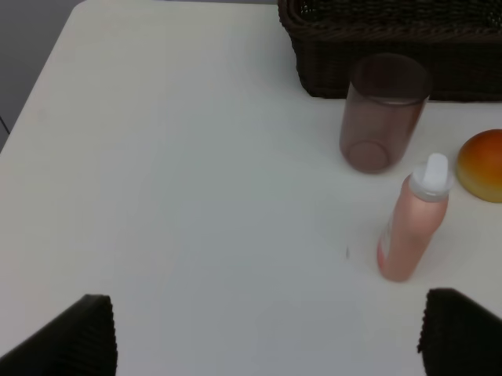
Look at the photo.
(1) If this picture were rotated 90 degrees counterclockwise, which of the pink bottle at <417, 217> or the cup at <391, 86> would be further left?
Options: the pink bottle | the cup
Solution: the cup
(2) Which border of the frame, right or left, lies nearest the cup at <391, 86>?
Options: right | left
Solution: right
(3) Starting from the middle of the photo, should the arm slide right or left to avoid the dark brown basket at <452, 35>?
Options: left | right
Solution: left
